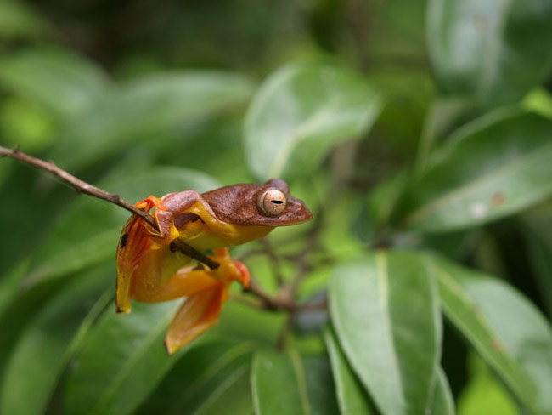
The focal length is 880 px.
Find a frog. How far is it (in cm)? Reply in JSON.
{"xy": [202, 235], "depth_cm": 21.9}
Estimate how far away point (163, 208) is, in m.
0.208
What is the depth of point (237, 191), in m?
0.217
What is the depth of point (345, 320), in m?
0.286
